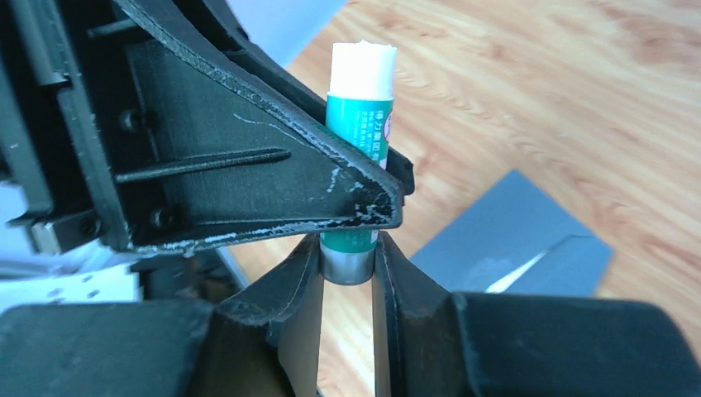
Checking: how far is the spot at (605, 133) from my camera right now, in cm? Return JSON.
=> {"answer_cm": 38.6}
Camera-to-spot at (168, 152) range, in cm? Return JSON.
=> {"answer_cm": 10.6}
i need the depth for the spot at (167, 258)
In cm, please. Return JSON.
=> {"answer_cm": 39.6}
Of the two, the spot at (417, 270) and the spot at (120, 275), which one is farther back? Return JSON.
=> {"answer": "spot at (120, 275)"}
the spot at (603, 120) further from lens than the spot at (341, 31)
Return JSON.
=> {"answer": false}
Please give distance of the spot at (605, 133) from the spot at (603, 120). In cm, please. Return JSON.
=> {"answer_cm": 1.7}
